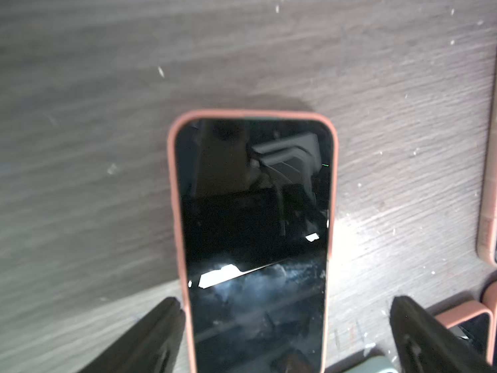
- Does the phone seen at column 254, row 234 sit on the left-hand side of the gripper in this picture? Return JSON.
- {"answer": true}
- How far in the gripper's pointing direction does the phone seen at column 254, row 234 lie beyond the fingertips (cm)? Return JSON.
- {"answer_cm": 2.1}
